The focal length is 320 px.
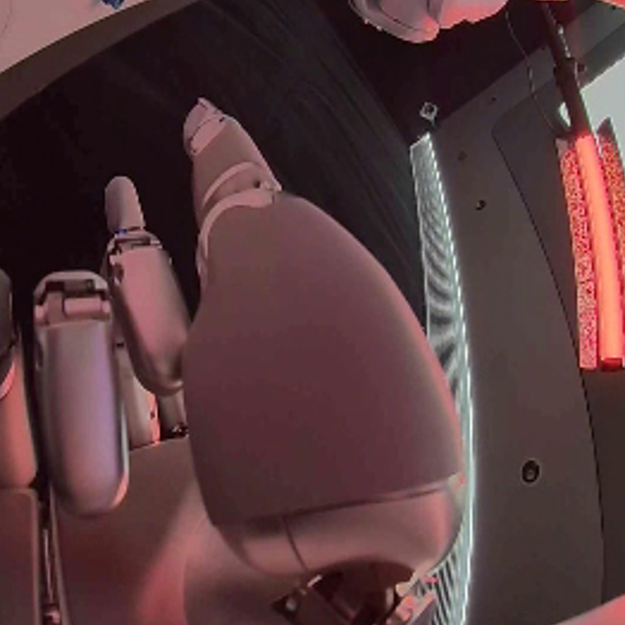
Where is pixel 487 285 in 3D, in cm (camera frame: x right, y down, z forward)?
(95.6, -8.7, 167.0)

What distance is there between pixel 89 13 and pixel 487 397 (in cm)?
167.8

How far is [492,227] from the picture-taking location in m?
1.807

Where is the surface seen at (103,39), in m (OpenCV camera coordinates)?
(-0.242, -0.270, 0.272)

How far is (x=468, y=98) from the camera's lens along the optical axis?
242.2cm

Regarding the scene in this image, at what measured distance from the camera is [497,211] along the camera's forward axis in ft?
6.010

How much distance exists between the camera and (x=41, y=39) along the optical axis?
0.500 ft

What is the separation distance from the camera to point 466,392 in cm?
148.8

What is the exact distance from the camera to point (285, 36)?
1.469 meters

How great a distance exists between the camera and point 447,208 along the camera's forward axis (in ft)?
6.925

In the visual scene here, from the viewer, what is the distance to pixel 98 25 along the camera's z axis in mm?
241

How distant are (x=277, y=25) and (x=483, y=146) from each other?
1.614 meters

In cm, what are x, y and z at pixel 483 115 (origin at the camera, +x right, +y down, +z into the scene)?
(143.6, -115.3, 226.7)

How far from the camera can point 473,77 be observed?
2.339m
